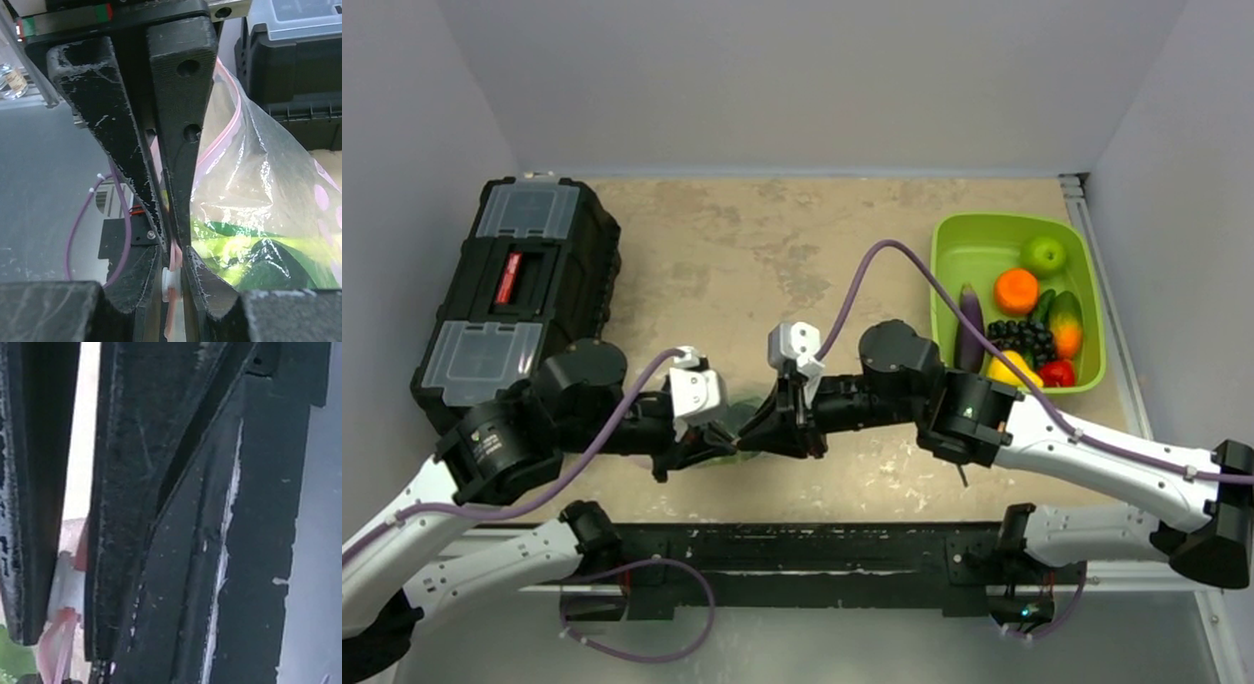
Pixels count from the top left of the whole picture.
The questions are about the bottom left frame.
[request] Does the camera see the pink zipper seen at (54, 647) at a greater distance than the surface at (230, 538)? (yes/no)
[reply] No.
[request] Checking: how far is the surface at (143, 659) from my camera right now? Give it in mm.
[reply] 411mm.
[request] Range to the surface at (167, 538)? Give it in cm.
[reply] 44.7cm.
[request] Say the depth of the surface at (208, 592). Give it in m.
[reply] 0.436m.
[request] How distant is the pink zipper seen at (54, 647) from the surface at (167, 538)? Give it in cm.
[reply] 31.2cm.
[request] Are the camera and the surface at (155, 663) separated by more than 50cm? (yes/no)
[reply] No.
